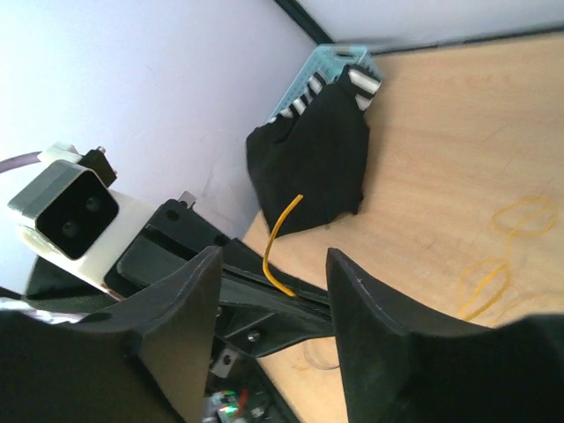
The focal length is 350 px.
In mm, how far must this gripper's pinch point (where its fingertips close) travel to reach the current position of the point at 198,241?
68

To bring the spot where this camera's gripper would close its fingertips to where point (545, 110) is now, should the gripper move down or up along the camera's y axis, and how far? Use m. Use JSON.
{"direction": "up", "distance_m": 0.160}

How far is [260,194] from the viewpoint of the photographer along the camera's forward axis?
0.764 m

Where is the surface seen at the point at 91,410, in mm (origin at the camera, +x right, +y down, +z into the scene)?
(-30, 31, 54)

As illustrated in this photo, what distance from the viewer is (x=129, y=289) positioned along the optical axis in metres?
0.191

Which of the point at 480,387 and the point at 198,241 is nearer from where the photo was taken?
the point at 480,387

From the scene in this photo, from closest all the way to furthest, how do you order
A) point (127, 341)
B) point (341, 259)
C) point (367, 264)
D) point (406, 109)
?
point (127, 341)
point (341, 259)
point (367, 264)
point (406, 109)

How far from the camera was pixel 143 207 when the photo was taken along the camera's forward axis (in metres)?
0.212

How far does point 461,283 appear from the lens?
18.01 inches

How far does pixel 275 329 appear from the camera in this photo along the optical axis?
195 millimetres

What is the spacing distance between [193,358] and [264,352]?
0.373 feet

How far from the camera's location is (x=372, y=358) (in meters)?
0.070

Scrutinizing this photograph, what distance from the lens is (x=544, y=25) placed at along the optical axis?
54.1cm

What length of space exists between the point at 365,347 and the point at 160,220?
156 mm

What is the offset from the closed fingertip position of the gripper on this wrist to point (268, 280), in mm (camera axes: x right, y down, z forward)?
(-2, 17, 31)

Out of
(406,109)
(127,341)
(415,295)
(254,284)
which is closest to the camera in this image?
(127,341)

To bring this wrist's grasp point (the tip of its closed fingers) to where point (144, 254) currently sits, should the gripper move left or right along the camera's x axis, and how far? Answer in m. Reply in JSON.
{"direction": "left", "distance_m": 0.071}

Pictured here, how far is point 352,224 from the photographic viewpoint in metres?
0.643

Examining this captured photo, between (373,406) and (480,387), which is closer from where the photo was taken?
(480,387)

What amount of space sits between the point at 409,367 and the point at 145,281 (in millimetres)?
163

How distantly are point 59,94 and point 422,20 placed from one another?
729 mm

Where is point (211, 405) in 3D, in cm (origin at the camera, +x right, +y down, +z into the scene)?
(-13.7, 36.6, 65.3)

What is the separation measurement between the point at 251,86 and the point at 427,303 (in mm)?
643

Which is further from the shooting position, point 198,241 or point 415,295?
point 415,295

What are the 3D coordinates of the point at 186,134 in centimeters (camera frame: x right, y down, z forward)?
(-22.9, -18.6, 81.0)

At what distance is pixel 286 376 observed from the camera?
60.9cm

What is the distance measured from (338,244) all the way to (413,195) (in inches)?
6.38
